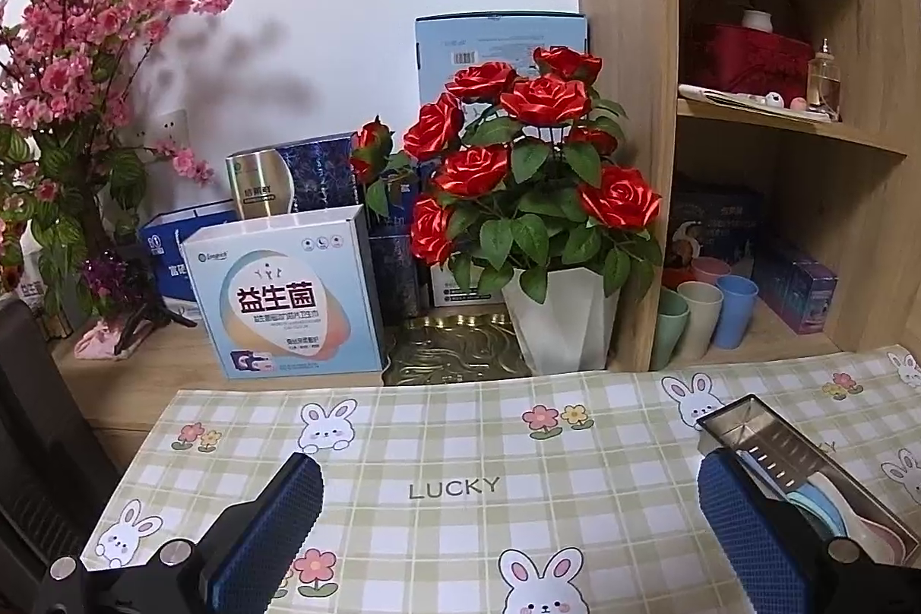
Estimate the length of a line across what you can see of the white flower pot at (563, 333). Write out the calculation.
Physical span ≈ 13.0 cm
Edge pixels: (513, 323), (613, 319)
Span in the image = √((613 − 513)² + (323 − 319)²) = 100 px
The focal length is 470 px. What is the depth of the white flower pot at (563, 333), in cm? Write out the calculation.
Depth = focal length × physical span ÷ span in the image = 470 × 13.0 ÷ 100 = 61.1 cm
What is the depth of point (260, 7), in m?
0.63
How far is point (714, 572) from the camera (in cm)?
34.9
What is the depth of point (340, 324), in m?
0.64
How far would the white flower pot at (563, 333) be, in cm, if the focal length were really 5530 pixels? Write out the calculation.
Depth = focal length × physical span ÷ span in the image = 5530 × 13.0 ÷ 100 = 718.9 cm
